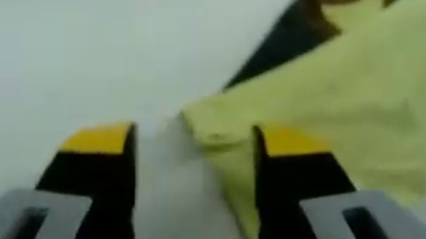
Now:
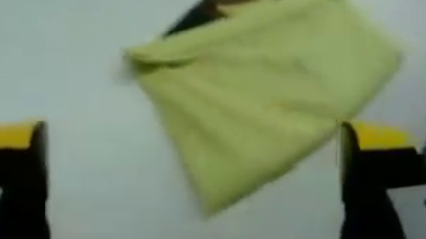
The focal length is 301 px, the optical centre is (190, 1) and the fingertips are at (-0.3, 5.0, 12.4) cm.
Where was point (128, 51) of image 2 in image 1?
[193, 125]
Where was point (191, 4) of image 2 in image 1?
out of view
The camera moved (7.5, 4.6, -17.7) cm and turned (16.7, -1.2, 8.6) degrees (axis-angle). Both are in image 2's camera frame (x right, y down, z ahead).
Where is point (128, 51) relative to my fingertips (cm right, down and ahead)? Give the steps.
Same point in image 1: (193, 125)
Lens distortion: small
Corrected for the turn = (193, 125) rotated by (-16.7, 1.2, -8.6) degrees = (230, 242)
Shift in y = 242 - 51 = 191 px
Pixels from centre = 242 - 1 = 241 px
Depth = (focal length * move down - pixels from centre * move ahead) / shift = (301 * 4.6 - 241 * (-17.7)) / 191 = (1384.6 - (-4265.7)) / 191 = 5650.3 / 191 = 29.6 cm
Right of the camera ~ -6.3 cm
Down from the camera ~ 5.0 cm
From the fingertips = (right, down, depth) - fingertips = (-6.3, 5.0, 29.6) - (-0.3, 5.0, 12.4) = (-6.0, 0.0, 17.2) cm
Is that point where the fingertips would close? no
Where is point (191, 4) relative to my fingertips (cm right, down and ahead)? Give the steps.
Same point in image 1: out of view, so can't triangulate
Depth ~ 37.9 cm
Right of the camera = (x - centre x) * depth / focal length = (191 - 190) * 37.9 / 301 = 0.1 cm
Down from the camera = (y - centre y) * depth / focal length = (4 - 1) * 37.9 / 301 = 0.4 cm
From the fingertips = (right, down, depth) - fingertips = (0.1, 0.4, 37.9) - (-0.3, 5.0, 12.4) = (0.4, -4.6, 25.5) cm
Is that point where the fingertips would close? no
